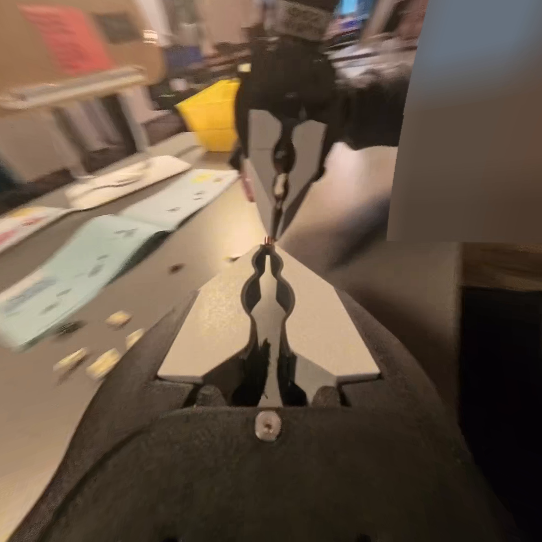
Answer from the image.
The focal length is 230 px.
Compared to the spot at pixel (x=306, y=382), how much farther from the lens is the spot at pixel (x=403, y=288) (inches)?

5.3 in.

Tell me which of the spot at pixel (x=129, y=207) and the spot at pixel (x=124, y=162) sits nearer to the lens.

The spot at pixel (x=129, y=207).

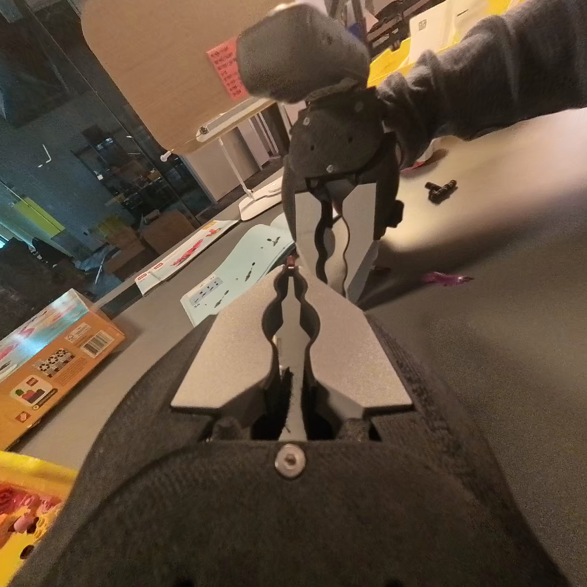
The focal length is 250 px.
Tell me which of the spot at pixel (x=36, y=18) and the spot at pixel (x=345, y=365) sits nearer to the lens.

The spot at pixel (x=345, y=365).

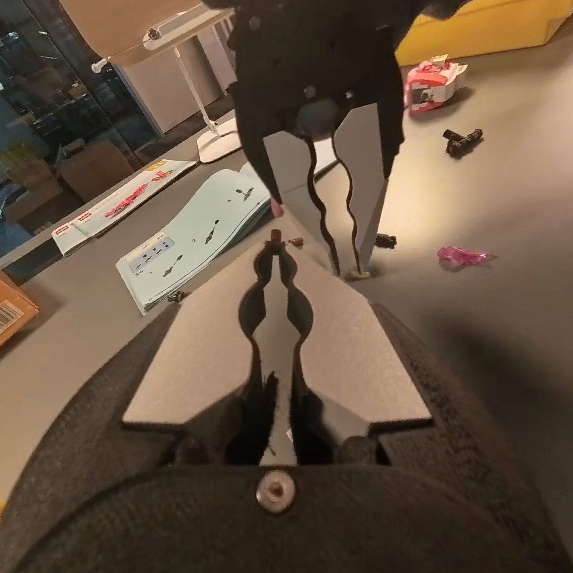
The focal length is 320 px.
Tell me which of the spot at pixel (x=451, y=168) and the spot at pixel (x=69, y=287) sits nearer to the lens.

The spot at pixel (x=451, y=168).

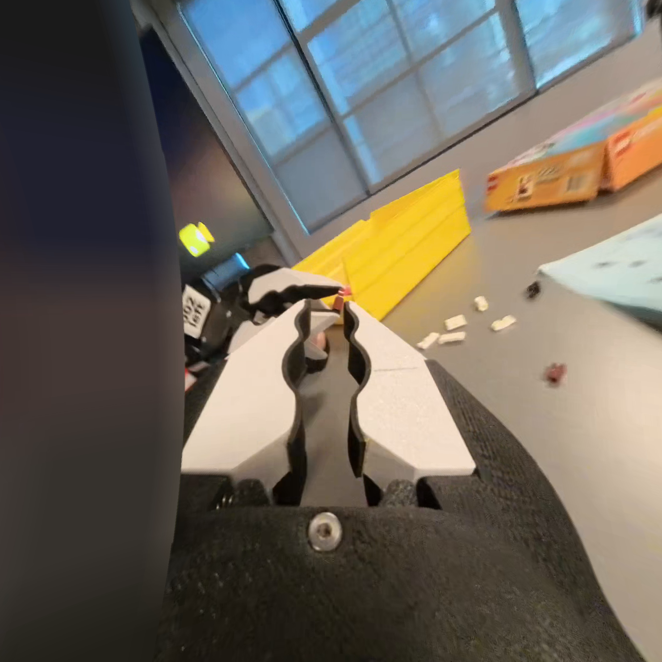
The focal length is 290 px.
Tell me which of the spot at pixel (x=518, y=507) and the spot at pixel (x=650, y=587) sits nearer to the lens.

The spot at pixel (x=518, y=507).

